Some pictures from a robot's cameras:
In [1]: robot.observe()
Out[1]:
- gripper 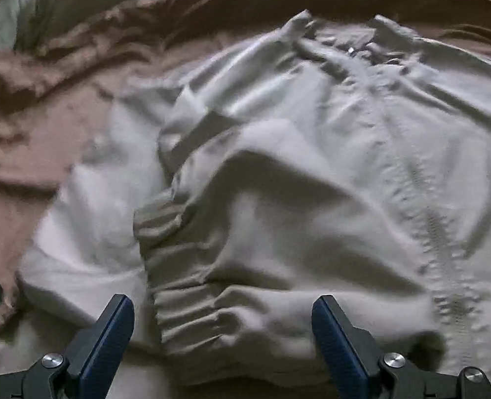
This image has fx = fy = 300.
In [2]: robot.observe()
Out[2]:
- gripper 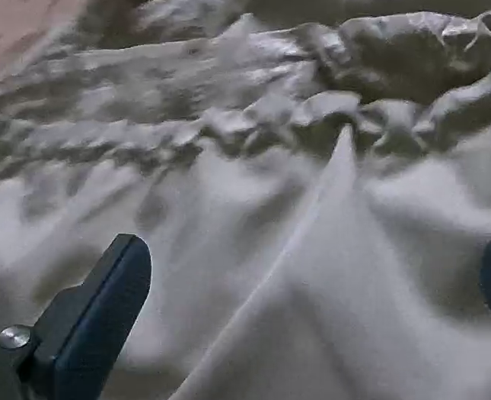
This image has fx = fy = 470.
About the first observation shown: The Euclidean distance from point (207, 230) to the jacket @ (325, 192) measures 6.6 centimeters.
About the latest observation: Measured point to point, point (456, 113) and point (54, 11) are 34.9 centimeters apart.
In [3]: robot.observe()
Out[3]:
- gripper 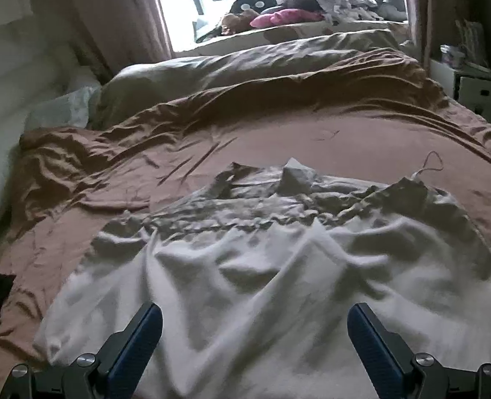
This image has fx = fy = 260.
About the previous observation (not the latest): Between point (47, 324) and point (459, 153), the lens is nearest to point (47, 324).
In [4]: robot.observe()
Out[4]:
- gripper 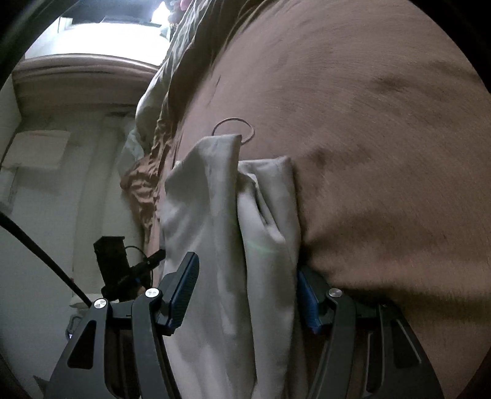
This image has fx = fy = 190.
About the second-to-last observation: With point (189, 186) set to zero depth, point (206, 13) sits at 131.1 centimeters.
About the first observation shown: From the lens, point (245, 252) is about 15.3 centimeters away.
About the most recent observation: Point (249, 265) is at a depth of 10.6 centimeters.
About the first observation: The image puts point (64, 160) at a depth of 35.3 centimeters.
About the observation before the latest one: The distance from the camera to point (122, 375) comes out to 6.9 centimeters.
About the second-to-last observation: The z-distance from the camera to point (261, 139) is 67.9 centimeters.
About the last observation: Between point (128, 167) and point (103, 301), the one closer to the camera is point (103, 301).
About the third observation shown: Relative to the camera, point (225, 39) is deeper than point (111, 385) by 134.7 centimeters.
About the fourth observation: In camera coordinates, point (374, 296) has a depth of 6.8 centimeters.
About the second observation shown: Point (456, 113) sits 17.6 centimeters from the camera.
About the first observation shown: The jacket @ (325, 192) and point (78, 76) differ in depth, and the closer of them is the jacket @ (325, 192).
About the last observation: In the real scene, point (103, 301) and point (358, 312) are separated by 12.0 centimeters, point to point.
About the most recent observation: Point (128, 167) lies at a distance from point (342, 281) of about 131.7 centimeters.
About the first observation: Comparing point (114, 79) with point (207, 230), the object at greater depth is point (114, 79).
